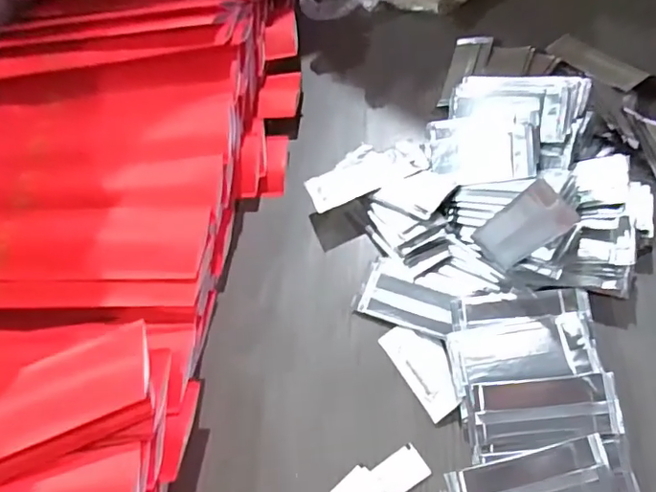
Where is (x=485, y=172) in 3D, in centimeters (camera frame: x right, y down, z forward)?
(15.5, -7.2, 50.8)

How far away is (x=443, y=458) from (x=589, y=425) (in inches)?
4.77

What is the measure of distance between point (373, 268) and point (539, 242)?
16.2cm

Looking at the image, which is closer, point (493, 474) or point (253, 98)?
point (493, 474)

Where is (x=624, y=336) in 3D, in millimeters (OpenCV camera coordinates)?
(267, 82, 436)

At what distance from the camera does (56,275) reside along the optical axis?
54.4 centimetres

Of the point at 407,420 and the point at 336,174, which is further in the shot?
the point at 336,174

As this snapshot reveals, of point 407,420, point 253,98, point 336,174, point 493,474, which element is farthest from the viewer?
point 253,98

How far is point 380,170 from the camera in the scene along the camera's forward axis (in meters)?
0.547

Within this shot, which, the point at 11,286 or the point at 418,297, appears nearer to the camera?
the point at 418,297

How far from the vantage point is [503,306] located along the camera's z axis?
45.9 centimetres

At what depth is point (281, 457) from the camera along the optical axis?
0.452 m

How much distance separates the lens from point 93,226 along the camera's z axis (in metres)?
0.568

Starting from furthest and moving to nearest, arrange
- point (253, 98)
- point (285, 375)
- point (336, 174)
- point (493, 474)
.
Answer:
point (253, 98), point (336, 174), point (285, 375), point (493, 474)

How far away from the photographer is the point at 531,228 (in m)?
0.427

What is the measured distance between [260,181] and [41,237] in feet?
0.671

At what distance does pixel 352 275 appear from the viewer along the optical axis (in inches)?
20.96

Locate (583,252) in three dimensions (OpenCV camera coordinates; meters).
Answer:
(0.231, 0.006, 0.448)

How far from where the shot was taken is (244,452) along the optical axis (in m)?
0.461

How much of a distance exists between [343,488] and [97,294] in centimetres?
28.2

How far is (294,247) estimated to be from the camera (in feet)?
1.854

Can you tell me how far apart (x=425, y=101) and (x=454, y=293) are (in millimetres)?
265

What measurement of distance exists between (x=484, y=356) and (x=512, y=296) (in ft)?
0.221
